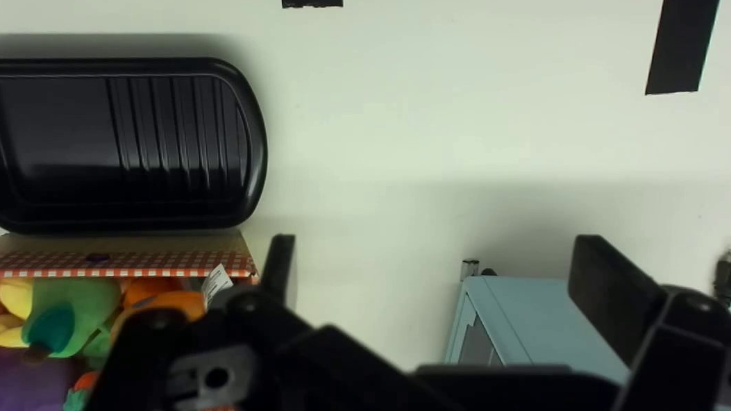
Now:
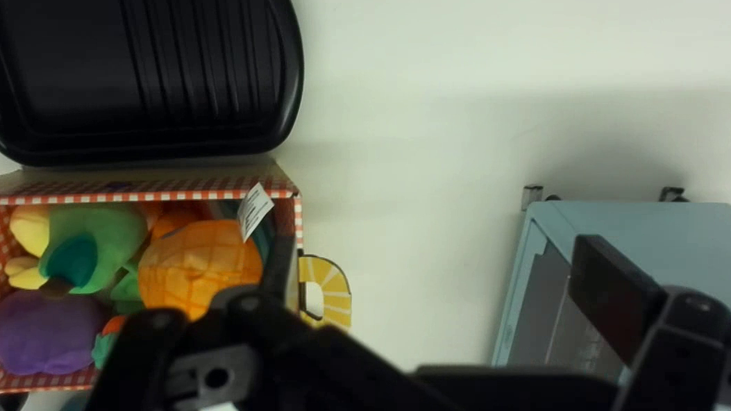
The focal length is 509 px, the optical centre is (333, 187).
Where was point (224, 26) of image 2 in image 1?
[199, 118]
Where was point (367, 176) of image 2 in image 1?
[323, 247]
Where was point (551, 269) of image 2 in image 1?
[478, 340]
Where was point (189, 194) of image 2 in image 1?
[159, 271]
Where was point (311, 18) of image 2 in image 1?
[275, 114]
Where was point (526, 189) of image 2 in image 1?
[464, 262]
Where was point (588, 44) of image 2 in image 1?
[515, 144]
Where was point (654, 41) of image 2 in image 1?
[571, 143]
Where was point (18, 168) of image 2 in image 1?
[5, 232]
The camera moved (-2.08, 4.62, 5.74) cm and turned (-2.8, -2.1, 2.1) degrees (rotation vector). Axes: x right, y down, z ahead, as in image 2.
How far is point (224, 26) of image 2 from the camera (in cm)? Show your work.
In image 1: (199, 118)
Lens distortion: small
With the camera's turn undone = (199, 118) rotated by (2.8, 2.1, -2.1) degrees = (215, 98)
Parallax in y = 98 - 26 = 72 px
Pixels from centre = 98 - 187 = -89 px
Depth = (focal length * move down - pixels from centre * move ahead) / parallax = (509 * 4.62 - (-89) * 5.74) / 72 = (2351.58 - (-510.86)) / 72 = 2862.44 / 72 = 39.8 cm
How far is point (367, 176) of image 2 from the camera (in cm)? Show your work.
In image 1: (323, 247)
Lens distortion: small
With the camera's turn undone = (323, 247) rotated by (2.8, 2.1, -2.1) degrees = (343, 222)
Parallax in y = 222 - 176 = 46 px
Pixels from centre = 222 - 187 = 35 px
Depth = (focal length * move down - pixels from centre * move ahead) / parallax = (509 * 4.62 - 35 * 5.74) / 46 = (2351.58 - 200.9) / 46 = 2150.68 / 46 = 46.8 cm
